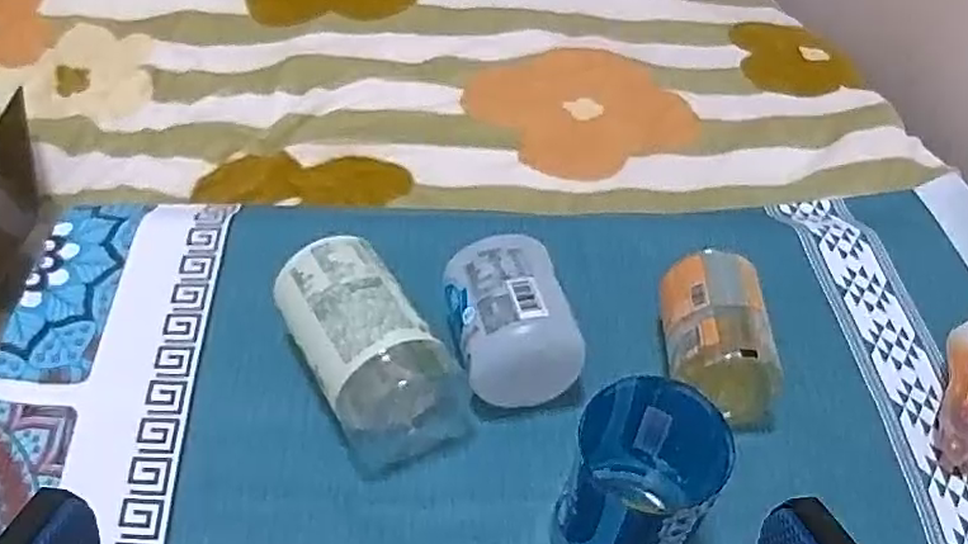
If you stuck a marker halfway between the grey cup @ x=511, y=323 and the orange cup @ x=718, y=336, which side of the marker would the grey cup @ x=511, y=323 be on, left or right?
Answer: Left
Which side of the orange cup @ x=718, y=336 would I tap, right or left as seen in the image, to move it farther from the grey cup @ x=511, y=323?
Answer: Left
